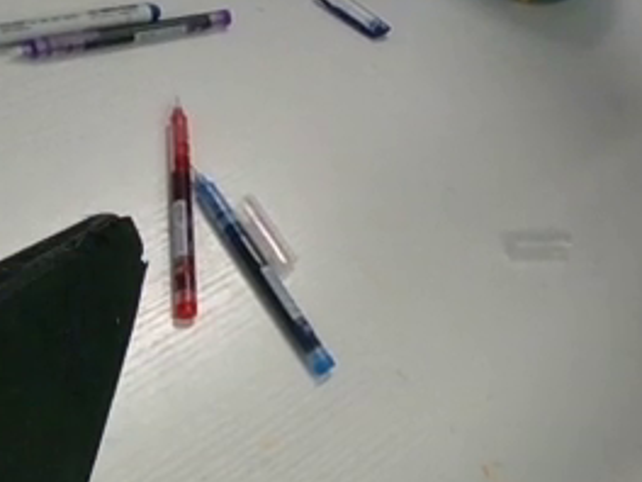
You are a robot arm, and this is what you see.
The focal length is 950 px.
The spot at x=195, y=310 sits 0.448 m from the camera.
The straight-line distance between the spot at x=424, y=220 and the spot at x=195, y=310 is 0.140 m.
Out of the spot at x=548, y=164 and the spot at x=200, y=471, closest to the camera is the spot at x=200, y=471.
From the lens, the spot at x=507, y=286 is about 0.517 m away.
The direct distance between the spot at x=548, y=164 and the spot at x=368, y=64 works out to 0.126 m.
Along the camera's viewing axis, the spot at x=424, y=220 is 0.521 m out.
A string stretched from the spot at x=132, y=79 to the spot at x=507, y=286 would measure 0.227 m.
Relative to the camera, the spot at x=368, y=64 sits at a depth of 0.565 m.
